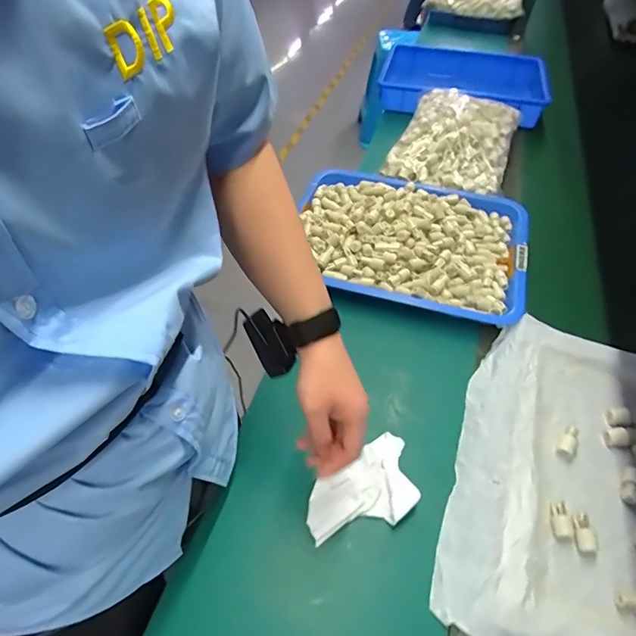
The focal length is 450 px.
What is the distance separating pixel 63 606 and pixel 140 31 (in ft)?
1.389

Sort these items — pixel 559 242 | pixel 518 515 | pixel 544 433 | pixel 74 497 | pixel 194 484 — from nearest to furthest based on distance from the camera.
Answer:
pixel 74 497 < pixel 194 484 < pixel 518 515 < pixel 544 433 < pixel 559 242

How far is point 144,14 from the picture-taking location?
0.705 feet

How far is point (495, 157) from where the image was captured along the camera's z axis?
96.6 centimetres

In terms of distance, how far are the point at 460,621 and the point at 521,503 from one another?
15.3 cm

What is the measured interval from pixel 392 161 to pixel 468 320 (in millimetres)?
436

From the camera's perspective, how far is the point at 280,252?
0.432 metres

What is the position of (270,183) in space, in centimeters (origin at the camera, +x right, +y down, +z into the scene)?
(-4.5, -12.7, 42.7)

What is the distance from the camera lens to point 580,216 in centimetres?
104.4

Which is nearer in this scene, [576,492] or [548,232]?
[576,492]

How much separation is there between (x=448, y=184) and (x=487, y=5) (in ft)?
4.491

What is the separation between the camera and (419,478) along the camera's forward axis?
57.5cm

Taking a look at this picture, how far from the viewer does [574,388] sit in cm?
65.8

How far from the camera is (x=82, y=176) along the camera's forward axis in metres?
0.212

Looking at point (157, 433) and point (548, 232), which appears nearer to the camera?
point (157, 433)

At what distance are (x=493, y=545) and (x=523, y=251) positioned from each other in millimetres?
517

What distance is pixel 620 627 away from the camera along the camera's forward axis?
477 millimetres

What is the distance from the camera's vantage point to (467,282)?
0.777 metres

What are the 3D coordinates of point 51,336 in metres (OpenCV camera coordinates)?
(-0.134, 0.009, 0.226)

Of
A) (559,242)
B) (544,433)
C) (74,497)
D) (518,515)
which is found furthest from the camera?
(559,242)

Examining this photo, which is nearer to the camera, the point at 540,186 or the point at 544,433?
the point at 544,433

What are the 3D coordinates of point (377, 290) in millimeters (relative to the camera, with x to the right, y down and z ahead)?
(100, -46, 755)

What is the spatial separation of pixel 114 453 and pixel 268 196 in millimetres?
257
